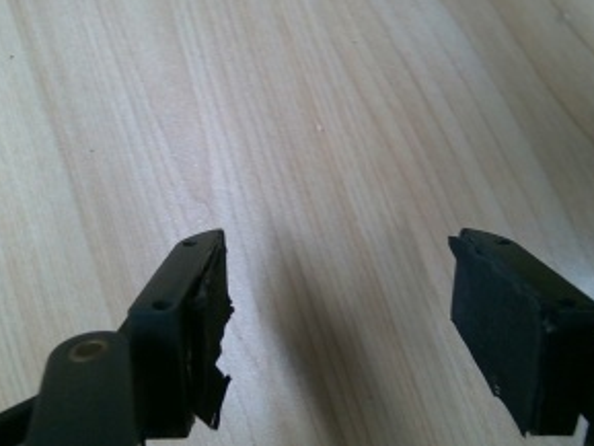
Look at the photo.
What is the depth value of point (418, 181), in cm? 12.3 cm
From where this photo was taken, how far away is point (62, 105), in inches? 5.6 in
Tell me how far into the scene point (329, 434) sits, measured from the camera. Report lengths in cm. 12.0 cm
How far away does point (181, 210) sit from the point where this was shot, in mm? 133 mm
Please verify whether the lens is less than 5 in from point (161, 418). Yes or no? yes
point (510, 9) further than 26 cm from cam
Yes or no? no
